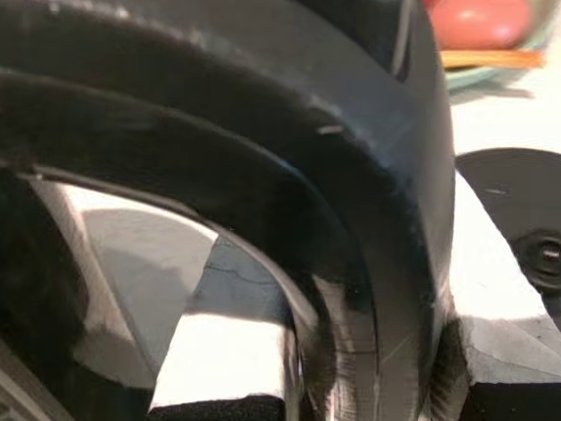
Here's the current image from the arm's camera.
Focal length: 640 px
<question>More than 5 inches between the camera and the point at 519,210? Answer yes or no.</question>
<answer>Yes.</answer>
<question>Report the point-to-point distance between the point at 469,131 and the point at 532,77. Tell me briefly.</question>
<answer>2.4 inches or so.</answer>
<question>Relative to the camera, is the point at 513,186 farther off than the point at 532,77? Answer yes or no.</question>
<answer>No.</answer>
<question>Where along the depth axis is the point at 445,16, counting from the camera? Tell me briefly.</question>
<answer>Roughly 13.2 inches.</answer>
